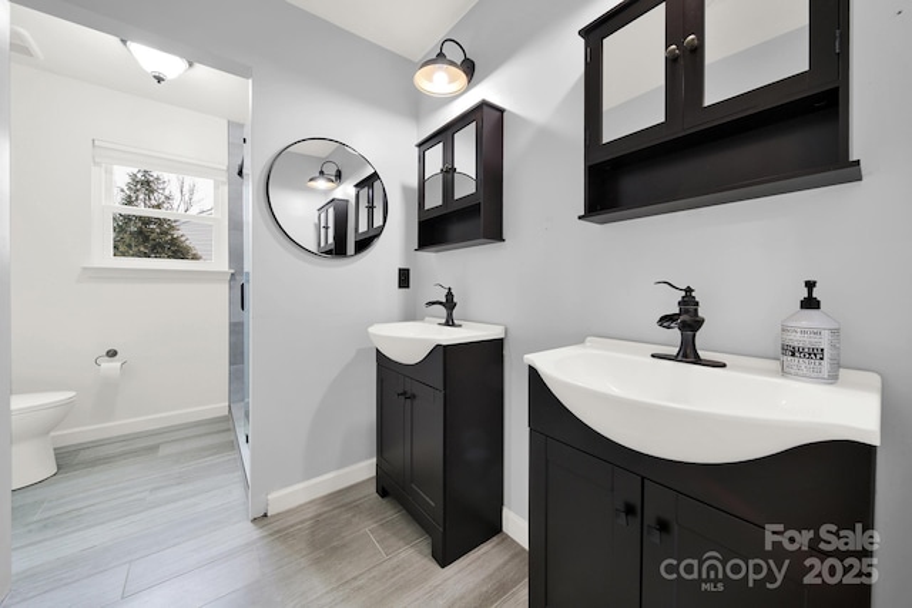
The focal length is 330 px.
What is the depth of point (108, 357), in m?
2.455
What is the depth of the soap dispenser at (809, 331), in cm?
71.7
